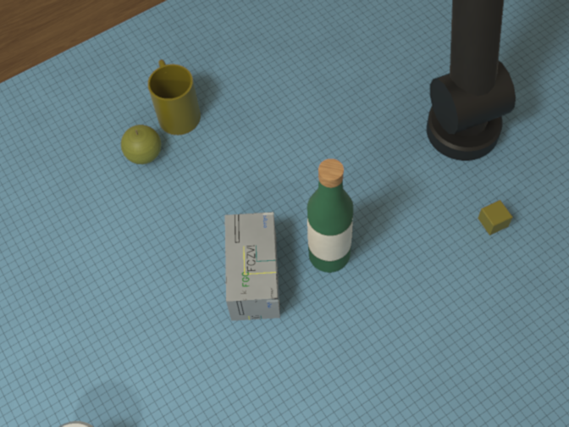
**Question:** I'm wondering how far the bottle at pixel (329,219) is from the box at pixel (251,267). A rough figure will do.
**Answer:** 13 cm

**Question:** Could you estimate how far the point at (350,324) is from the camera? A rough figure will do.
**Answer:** 112 cm

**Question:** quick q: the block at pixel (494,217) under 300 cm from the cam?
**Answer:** yes

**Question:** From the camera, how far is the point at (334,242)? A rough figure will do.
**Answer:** 108 cm

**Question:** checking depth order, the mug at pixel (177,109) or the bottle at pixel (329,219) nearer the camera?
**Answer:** the bottle

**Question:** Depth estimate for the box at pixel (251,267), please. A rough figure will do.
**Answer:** 109 cm

